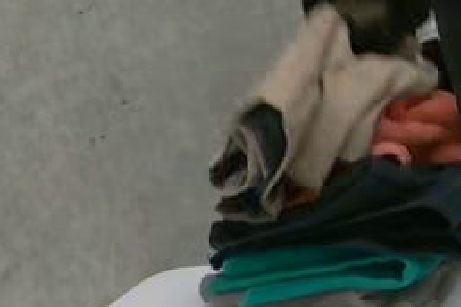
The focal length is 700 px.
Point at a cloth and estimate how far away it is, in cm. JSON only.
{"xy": [420, 129], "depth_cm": 58.2}
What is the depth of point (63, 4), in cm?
97.1
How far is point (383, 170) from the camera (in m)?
0.551
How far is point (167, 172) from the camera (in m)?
1.078
